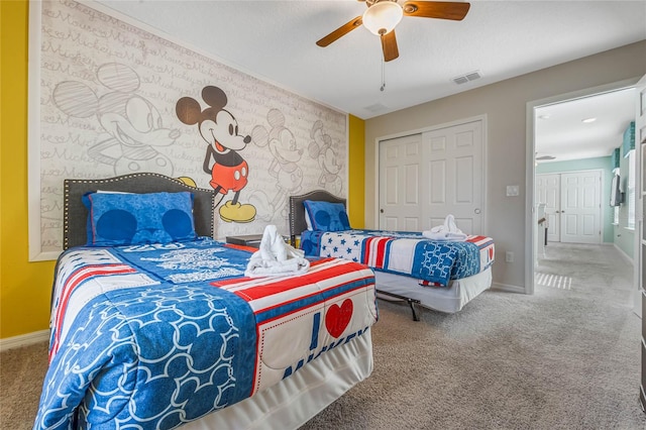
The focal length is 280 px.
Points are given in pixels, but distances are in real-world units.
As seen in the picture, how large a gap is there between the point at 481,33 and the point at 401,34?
738 mm

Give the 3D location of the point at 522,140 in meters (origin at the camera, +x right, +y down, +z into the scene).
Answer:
(2.39, -0.89, 3.32)

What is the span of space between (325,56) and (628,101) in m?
4.50

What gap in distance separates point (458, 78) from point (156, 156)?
3523 millimetres

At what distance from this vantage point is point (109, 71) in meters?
2.32

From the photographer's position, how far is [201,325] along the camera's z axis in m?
0.76

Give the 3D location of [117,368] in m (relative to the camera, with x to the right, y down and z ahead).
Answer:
(-0.46, 0.35, 0.63)

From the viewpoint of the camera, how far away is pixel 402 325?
232cm

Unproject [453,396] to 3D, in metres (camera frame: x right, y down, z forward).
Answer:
(0.68, 0.94, 1.43)

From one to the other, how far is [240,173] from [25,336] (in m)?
2.17

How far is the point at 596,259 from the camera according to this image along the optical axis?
17.1 ft

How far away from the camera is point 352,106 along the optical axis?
4387 millimetres

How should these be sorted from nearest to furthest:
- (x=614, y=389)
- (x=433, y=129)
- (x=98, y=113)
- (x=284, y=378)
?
(x=284, y=378) → (x=614, y=389) → (x=98, y=113) → (x=433, y=129)

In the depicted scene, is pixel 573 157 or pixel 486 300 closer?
pixel 486 300

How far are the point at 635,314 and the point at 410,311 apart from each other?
1.97m

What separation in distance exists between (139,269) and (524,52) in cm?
385

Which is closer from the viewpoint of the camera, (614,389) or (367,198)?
(614,389)

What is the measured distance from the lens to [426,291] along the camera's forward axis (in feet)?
7.91

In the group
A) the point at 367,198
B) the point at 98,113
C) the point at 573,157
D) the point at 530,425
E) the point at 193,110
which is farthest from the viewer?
the point at 573,157

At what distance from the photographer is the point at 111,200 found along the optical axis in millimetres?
2055

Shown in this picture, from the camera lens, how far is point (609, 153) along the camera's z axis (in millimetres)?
7270

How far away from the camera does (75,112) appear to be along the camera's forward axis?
2.16m

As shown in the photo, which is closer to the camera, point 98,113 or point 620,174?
point 98,113
